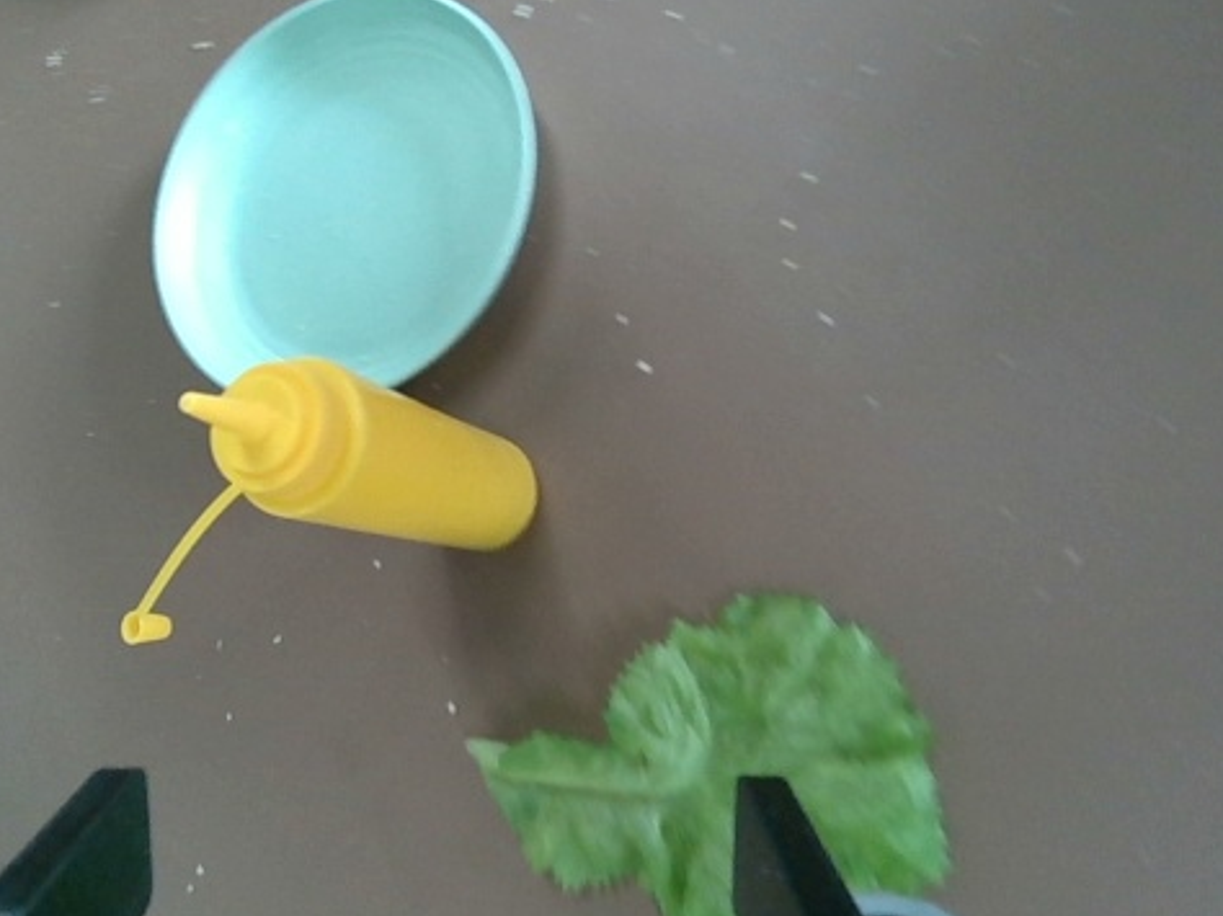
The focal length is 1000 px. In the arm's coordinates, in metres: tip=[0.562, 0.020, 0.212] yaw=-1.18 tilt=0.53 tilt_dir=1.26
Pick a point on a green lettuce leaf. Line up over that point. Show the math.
Green lettuce leaf: pixel (772, 690)
Where the gripper would land: (728, 717)
Error right in the picture ≈ 0.017 m
Error up in the picture ≈ 0.009 m
Picture right, in the arm's axes = (cos(yaw), sin(yaw)) = (cos(-1.18), sin(-1.18)) = (0.381, -0.925)
Picture up, in the arm's axes = (-sin(yaw), cos(yaw)) = (0.925, 0.381)
Move = error right × picture right + error up × picture up = 0.017 × (0.381, -0.925) + 0.009 × (0.925, 0.381) = (0.015, -0.012) m
Target = tip + move = (0.562, 0.020) + (0.015, -0.012) = (0.577, 0.008) m
Length of the move = √(0.015² + (-0.012)²) = 0.019 m
Lined up to begin with (within 0.02 m)? 0.019 < 0.02, so yes
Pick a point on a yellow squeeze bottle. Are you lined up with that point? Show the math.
Yellow squeeze bottle: pixel (318, 445)
Where the gripper would land: (728, 717)
Error right in the picture ≈ -0.075 m
Error up in the picture ≈ 0.080 m
Picture right, in the arm's axes = (cos(yaw), sin(yaw)) = (cos(-1.18), sin(-1.18)) = (0.381, -0.925)
Picture up, in the arm's axes = (-sin(yaw), cos(yaw)) = (0.925, 0.381)
Move = error right × picture right + error up × picture up = -0.075 × (0.381, -0.925) + 0.080 × (0.925, 0.381) = (0.045, 0.100) m
Target = tip + move = (0.562, 0.020) + (0.045, 0.100) = (0.607, 0.120) m
Length of the move = √(0.045² + 0.100²) = 0.110 m
Lined up (within 0.02 m)? 0.110 ≥ 0.02, so no
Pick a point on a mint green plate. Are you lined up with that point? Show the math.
Mint green plate: pixel (347, 184)
Where the gripper would land: (728, 717)
Error right in the picture ≈ -0.164 m
Error up in the picture ≈ 0.238 m
Picture right, in the arm's axes = (cos(yaw), sin(yaw)) = (cos(-1.18), sin(-1.18)) = (0.381, -0.925)
Picture up, in the arm's axes = (-sin(yaw), cos(yaw)) = (0.925, 0.381)
Move = error right × picture right + error up × picture up = -0.164 × (0.381, -0.925) + 0.238 × (0.925, 0.381) = (0.158, 0.242) m
Target = tip + move = (0.562, 0.020) + (0.158, 0.242) = (0.720, 0.262) m
Length of the move = √(0.158² + 0.242²) = 0.289 m
Lined up (within 0.02 m)? 0.289 ≥ 0.02, so no
